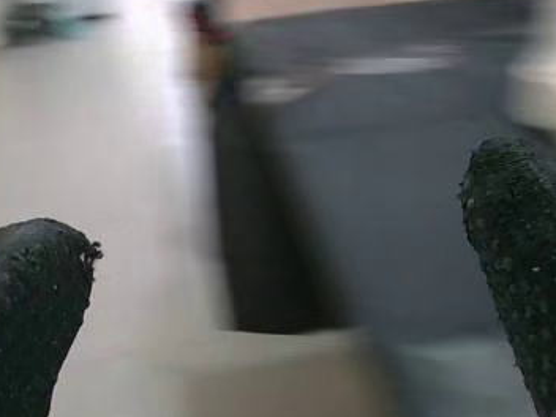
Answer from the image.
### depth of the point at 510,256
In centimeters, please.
about 8.9 cm

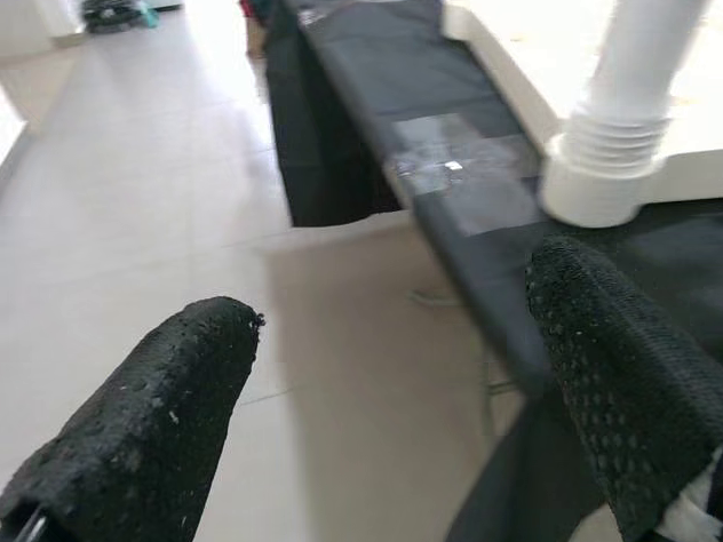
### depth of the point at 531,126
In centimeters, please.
about 33.8 cm

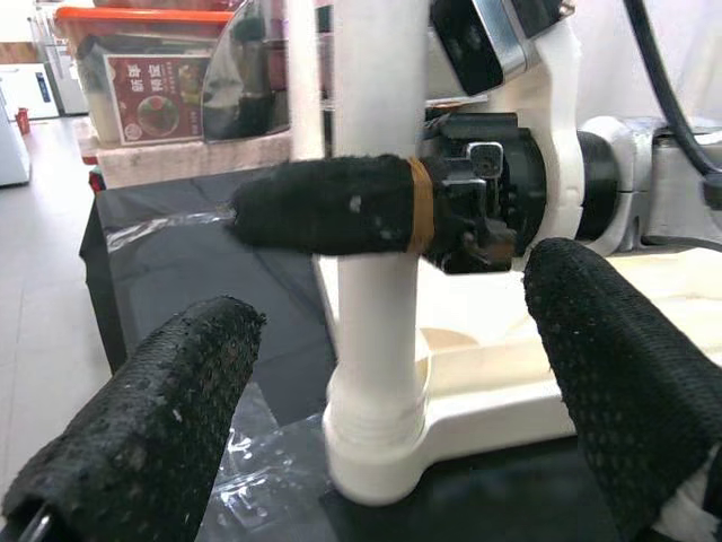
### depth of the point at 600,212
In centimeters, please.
about 18.7 cm

